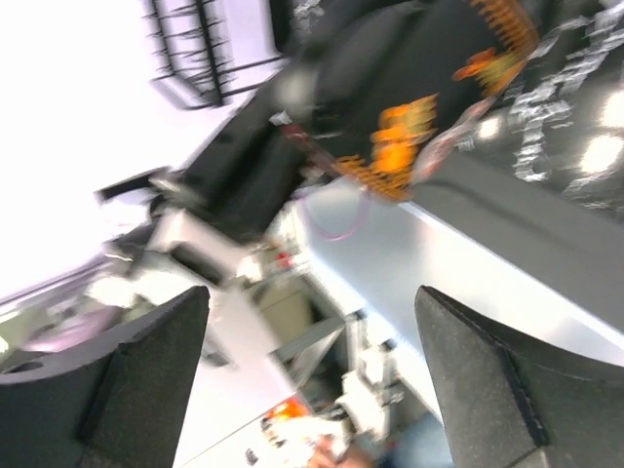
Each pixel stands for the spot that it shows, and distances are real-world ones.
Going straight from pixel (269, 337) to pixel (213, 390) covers 48.3 centimeters.
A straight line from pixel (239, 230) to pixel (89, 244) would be 68.6 centimeters long.
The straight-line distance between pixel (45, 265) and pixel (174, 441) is 81.5 centimeters.
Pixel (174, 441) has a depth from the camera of 11.2 centimeters.
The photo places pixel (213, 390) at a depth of 226.9 centimeters.
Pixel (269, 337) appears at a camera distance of 255.5 centimeters.
